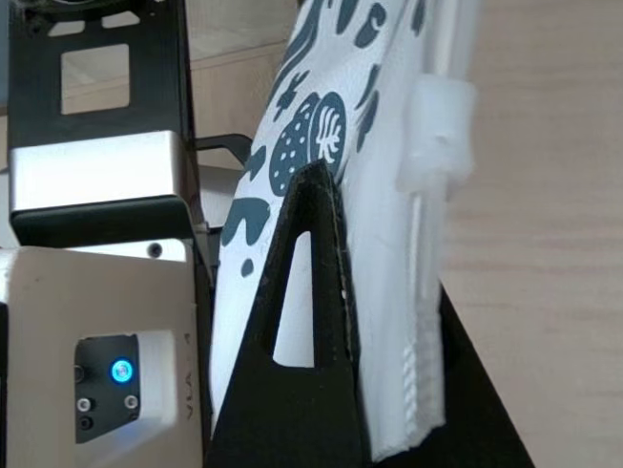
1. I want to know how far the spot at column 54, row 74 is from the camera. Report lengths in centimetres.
51.3 cm.
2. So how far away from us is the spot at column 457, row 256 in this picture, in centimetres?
28.0 cm.
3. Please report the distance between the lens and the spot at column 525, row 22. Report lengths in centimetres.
28.9 cm.
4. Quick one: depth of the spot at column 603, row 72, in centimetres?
27.9 cm.
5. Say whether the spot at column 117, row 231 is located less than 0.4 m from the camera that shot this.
No.
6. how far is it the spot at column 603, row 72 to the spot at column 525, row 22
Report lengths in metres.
0.042 m.
